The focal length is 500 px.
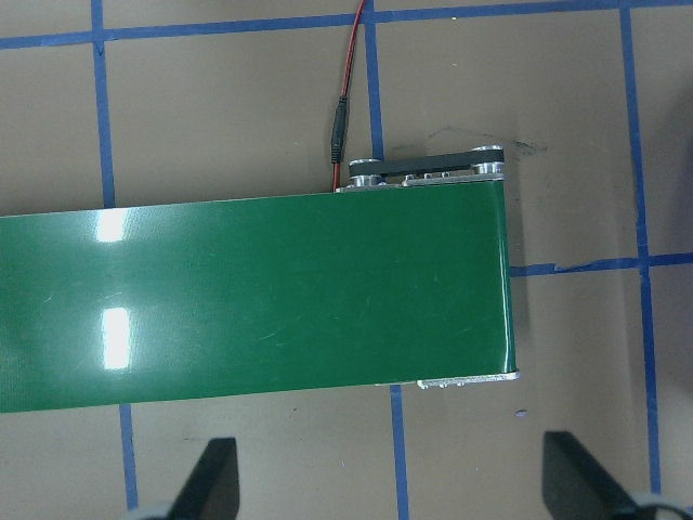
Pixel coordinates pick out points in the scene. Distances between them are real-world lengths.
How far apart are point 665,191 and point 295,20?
0.376 metres

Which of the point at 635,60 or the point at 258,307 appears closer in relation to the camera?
the point at 258,307

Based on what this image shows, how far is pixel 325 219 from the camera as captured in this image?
0.389m

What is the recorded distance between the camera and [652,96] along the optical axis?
46.3cm

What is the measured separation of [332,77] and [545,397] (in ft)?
1.157

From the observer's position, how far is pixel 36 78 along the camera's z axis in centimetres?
44.2

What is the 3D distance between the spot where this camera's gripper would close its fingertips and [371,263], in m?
0.238

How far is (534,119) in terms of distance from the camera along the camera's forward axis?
45.9 centimetres

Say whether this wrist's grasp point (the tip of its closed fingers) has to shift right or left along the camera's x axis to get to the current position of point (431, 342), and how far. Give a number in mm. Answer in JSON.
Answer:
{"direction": "right", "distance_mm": 51}

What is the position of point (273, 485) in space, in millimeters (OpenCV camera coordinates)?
(-73, 209, 456)

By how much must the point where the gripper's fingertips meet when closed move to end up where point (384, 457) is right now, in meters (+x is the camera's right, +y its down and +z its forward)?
(0.019, 0.125, 0.301)

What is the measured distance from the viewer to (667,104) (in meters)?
0.463

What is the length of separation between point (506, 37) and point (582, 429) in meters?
0.370

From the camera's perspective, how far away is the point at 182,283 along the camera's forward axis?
1.269ft

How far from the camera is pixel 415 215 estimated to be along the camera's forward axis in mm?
391

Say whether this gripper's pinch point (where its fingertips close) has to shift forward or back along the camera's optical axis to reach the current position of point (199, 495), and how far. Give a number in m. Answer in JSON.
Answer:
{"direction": "back", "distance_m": 0.047}

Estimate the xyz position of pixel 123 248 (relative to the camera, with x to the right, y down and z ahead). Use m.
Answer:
(-0.176, -0.006, 0.384)

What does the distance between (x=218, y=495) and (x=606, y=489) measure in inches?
3.61

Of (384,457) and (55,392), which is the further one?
(384,457)

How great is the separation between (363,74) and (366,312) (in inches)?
8.57

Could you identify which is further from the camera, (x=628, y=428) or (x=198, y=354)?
(x=628, y=428)

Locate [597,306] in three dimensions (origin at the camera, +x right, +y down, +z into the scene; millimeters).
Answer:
(227, 46, 465)

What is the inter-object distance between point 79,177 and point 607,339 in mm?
504

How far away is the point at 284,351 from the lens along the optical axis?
38.9 cm

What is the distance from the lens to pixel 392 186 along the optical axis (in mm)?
391
